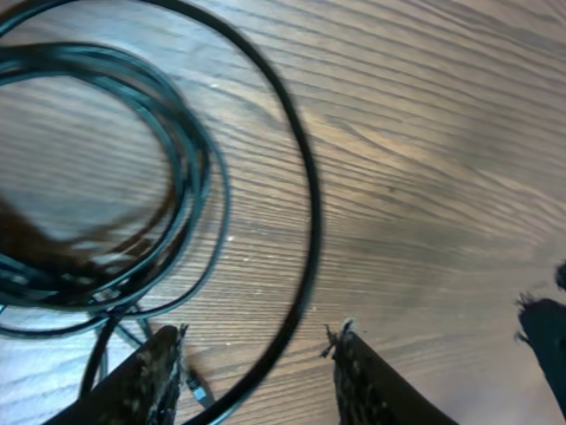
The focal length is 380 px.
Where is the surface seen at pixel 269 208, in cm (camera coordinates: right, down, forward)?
(-0.8, -0.2, 23.3)

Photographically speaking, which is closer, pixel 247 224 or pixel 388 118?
pixel 247 224

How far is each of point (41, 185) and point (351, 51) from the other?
0.176 meters

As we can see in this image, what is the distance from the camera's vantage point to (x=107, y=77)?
0.534 feet

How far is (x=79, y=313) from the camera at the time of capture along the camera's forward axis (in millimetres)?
199

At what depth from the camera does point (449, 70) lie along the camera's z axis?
0.856 feet

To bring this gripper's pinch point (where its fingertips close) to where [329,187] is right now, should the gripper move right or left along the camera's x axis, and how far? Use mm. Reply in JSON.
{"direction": "right", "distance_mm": 35}

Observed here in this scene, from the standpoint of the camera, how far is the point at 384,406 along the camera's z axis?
6.1 centimetres

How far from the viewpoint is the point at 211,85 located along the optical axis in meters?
0.188

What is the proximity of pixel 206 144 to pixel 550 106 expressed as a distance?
302mm

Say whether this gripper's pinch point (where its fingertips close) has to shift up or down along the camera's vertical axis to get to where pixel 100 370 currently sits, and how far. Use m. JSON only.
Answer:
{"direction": "down", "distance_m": 0.057}

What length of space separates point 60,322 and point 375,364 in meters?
0.185

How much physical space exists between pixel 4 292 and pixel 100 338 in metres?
0.062

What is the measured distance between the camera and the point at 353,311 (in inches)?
12.22

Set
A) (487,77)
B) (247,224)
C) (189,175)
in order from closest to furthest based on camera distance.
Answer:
(189,175), (247,224), (487,77)

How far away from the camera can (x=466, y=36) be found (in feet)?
0.843

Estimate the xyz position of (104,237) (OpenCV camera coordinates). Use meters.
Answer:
(-0.091, 0.013, 0.191)

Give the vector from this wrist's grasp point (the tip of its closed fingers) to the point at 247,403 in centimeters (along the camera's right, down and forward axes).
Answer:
(-2.2, 11.3, 19.8)

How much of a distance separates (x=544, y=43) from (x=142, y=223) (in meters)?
0.318

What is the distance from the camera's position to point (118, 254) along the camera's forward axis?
198mm

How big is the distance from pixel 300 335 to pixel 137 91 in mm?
207

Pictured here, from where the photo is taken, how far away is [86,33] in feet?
0.508

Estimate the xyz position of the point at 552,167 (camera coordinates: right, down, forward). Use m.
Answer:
(0.253, -0.043, 0.371)

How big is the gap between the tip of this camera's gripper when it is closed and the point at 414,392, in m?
0.041

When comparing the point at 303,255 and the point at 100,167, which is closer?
the point at 100,167

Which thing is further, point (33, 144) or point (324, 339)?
point (324, 339)

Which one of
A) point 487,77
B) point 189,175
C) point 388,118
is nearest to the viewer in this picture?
point 189,175
